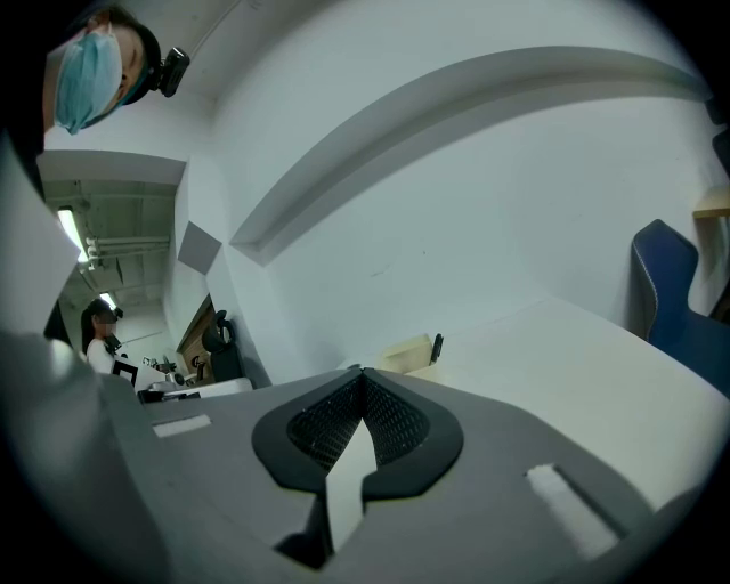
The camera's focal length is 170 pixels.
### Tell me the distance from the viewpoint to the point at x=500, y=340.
36.2 centimeters

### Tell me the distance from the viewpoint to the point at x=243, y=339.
72.9 centimeters

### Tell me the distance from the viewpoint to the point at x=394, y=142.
49.5 centimeters

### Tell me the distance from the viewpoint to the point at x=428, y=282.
53.6 centimeters

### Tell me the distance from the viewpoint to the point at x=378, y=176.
54.3 centimeters

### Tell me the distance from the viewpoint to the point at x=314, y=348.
79.7 centimeters

